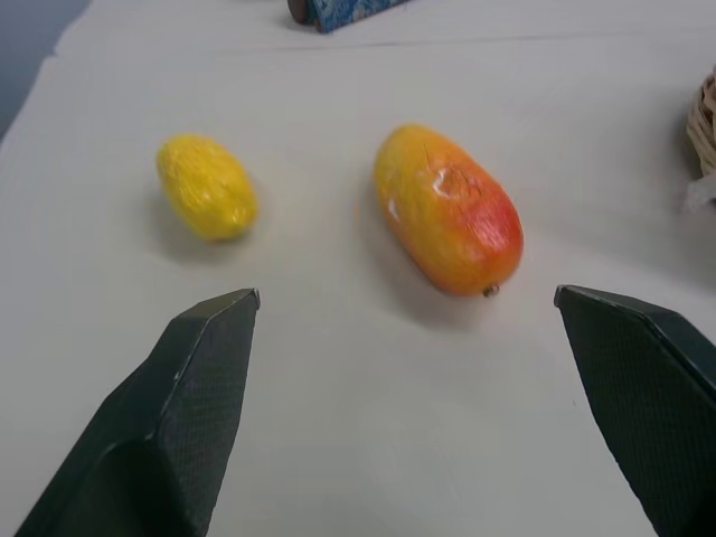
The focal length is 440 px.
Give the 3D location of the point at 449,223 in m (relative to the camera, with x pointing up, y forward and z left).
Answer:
(0.023, 0.206, -0.044)

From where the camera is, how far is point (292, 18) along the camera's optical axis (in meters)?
0.485

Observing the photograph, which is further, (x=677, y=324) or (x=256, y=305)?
(x=256, y=305)

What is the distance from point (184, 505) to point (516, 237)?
0.181m

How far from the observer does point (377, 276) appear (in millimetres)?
238

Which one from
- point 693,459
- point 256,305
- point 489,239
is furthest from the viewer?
point 489,239

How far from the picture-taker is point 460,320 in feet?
0.711

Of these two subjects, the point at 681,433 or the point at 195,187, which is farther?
the point at 195,187

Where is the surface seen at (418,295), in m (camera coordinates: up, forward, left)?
(-0.012, 0.228, -0.033)

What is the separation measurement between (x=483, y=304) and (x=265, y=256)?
0.120 m

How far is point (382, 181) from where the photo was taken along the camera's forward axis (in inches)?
9.62

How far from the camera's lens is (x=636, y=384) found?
0.073m

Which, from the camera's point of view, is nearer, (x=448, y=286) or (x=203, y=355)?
(x=203, y=355)

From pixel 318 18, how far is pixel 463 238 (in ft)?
1.210

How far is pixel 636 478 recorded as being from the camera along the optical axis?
0.236 feet

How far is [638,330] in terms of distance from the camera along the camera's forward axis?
0.238ft

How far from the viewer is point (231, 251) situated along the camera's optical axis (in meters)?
0.252

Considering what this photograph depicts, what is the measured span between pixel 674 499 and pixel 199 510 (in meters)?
0.069

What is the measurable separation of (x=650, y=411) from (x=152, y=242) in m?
0.254

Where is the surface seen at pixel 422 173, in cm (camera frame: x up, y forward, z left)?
(5.0, 22.4, -3.4)

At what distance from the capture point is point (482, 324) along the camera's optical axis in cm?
21.4

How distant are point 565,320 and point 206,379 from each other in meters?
0.076

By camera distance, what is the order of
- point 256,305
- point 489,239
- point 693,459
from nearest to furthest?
point 693,459 → point 256,305 → point 489,239
